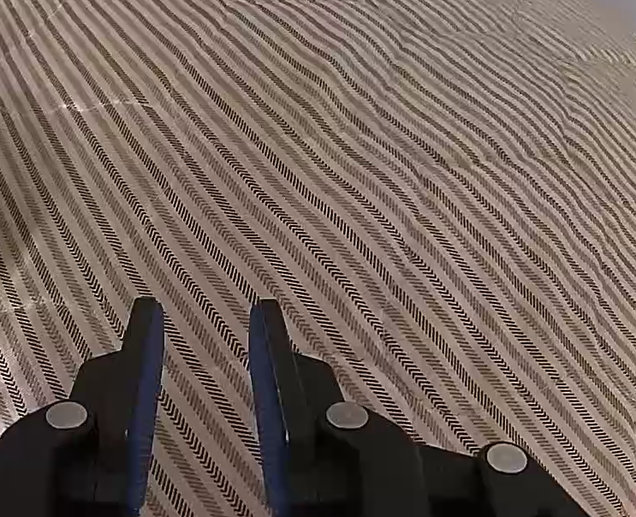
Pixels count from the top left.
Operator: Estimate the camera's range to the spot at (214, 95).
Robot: 245mm
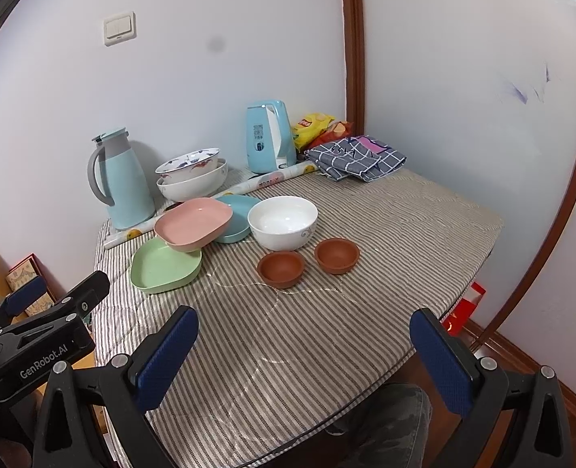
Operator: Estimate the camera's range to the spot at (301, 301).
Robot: 347mm
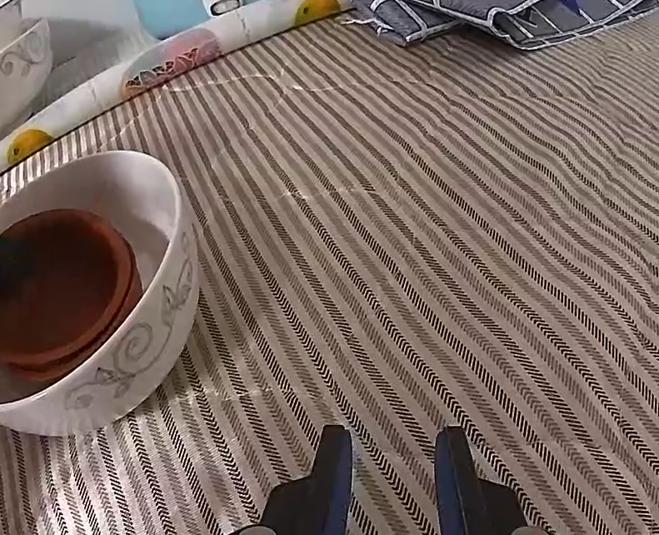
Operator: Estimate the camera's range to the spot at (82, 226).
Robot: 195mm
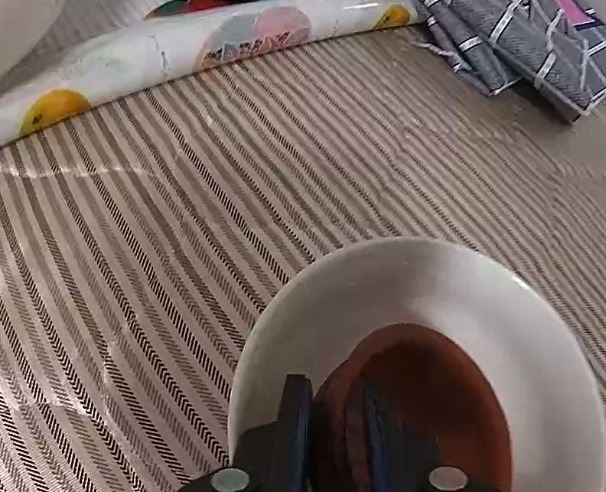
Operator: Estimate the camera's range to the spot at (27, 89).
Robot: 193mm
